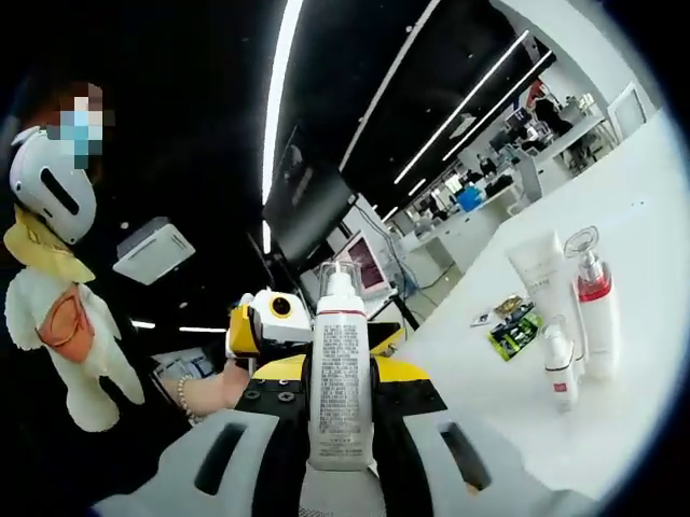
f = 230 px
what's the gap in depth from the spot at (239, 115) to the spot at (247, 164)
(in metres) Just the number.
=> 0.7
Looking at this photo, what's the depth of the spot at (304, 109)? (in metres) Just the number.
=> 2.3
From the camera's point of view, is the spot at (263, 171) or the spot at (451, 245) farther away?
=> spot at (451, 245)
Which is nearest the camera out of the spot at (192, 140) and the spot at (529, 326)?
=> spot at (529, 326)
